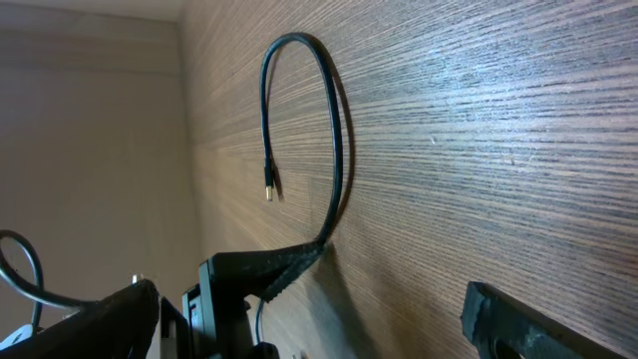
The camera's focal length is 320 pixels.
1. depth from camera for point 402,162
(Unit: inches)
Its depth is about 6.2 in.
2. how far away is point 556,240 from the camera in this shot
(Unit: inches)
Roughly 4.0 in.
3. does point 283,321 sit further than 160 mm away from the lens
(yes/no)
yes
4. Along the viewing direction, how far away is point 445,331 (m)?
About 0.147 m.
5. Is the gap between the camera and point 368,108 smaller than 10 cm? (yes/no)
no
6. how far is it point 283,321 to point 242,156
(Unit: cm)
Looks like 19.2 cm.
